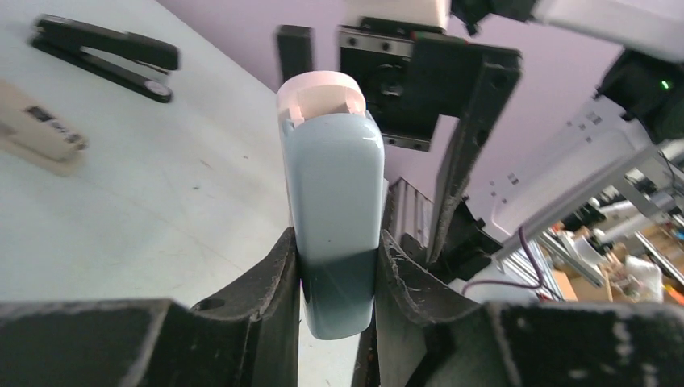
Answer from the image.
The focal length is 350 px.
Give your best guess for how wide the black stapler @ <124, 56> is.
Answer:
Somewhere near 5.8 centimetres.
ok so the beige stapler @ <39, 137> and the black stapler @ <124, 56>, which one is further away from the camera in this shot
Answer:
I think the black stapler.
